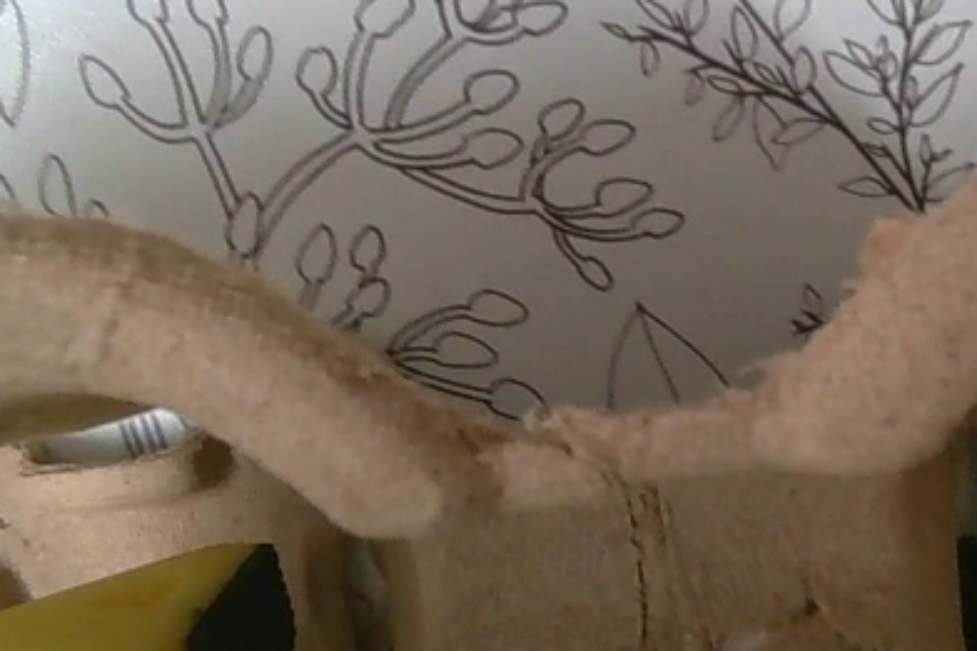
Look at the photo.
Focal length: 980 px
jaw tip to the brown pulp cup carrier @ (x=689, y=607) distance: 24 millimetres.
